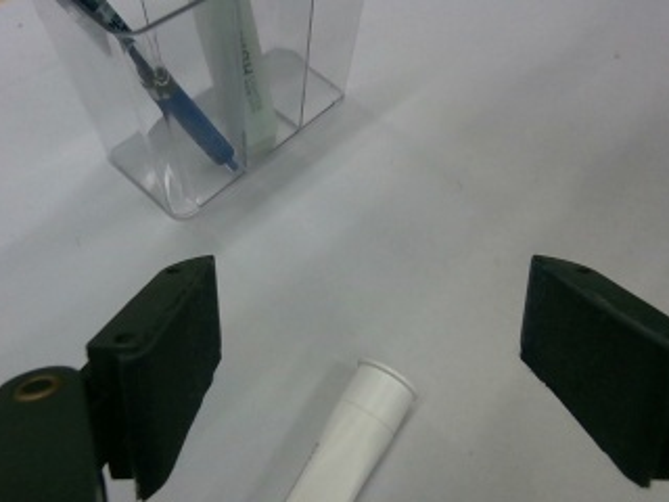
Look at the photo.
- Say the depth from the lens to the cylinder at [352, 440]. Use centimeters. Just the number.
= 15.8
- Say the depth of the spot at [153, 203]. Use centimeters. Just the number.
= 22.0
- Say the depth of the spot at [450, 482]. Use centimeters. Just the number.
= 17.6
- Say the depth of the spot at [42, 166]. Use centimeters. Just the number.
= 22.2
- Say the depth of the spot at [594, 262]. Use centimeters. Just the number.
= 23.4
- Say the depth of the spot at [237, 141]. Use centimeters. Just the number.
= 20.7
